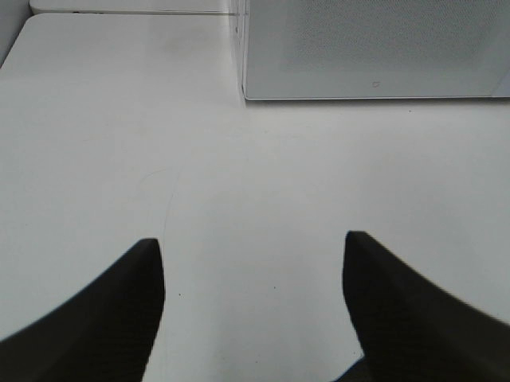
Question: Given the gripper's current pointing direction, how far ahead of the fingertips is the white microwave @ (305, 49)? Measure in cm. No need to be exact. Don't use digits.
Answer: thirty-six centimetres

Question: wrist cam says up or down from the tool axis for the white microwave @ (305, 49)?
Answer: up

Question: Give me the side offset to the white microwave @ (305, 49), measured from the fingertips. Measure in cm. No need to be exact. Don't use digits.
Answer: right: six centimetres

